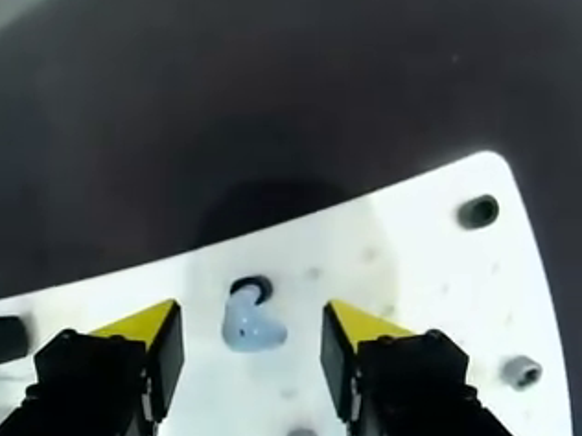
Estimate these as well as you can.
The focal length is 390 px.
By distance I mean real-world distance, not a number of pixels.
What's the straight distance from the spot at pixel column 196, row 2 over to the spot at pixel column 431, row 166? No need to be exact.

130 mm.

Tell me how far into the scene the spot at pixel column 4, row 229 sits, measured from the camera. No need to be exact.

164 mm.

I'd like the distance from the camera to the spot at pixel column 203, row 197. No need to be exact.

147 mm.

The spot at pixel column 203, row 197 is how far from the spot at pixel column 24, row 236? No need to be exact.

100 mm.

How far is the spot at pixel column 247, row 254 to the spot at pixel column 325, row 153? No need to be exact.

46 mm.

